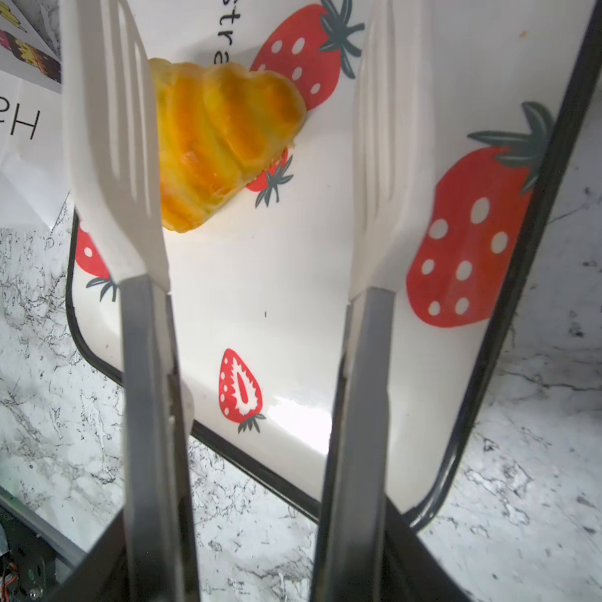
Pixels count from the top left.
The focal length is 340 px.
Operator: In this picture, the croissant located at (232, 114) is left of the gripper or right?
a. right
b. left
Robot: b
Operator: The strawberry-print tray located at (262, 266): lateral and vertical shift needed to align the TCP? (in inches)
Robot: left 0.3in, then up 0.7in
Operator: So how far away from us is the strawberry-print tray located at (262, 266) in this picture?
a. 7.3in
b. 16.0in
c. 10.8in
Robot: a
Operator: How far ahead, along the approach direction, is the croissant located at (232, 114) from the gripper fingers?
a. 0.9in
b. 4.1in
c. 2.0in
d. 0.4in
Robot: b
